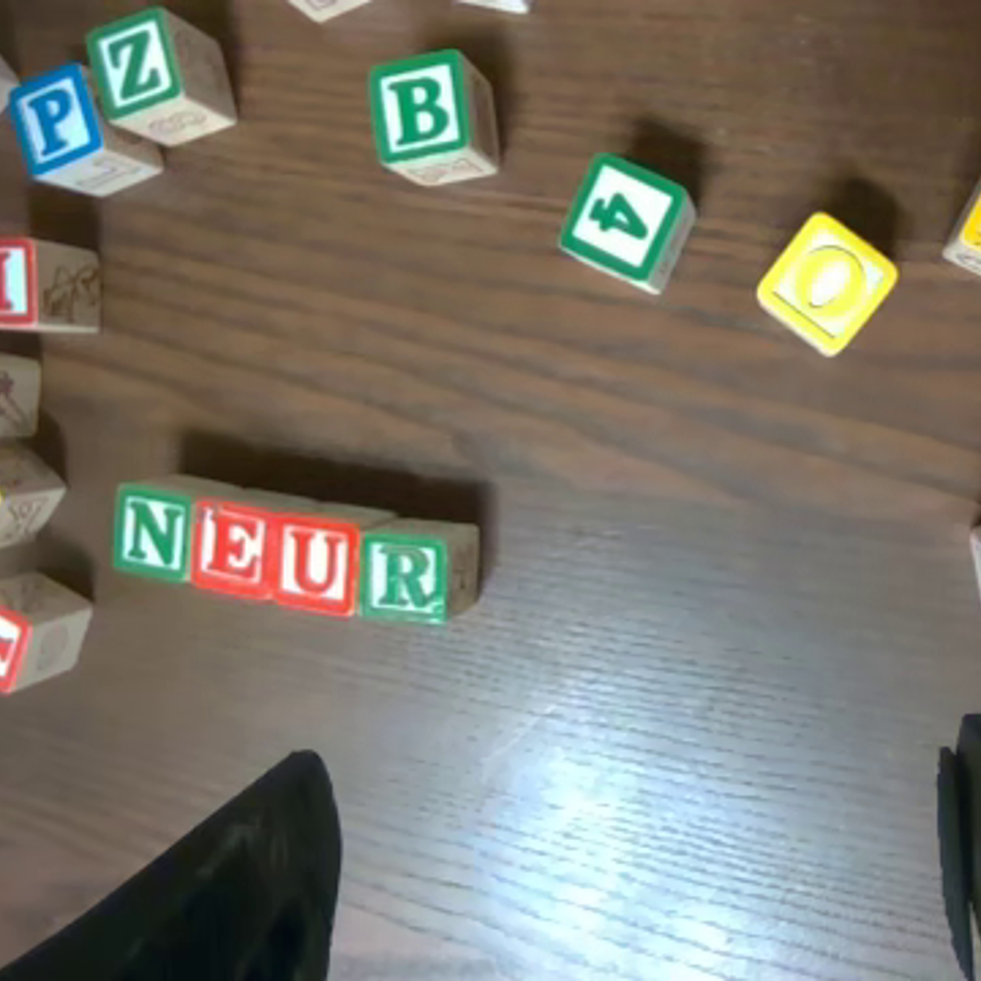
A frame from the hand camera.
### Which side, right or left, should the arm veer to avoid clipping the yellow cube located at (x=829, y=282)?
left

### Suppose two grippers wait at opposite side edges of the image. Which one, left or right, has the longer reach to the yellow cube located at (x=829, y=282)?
left

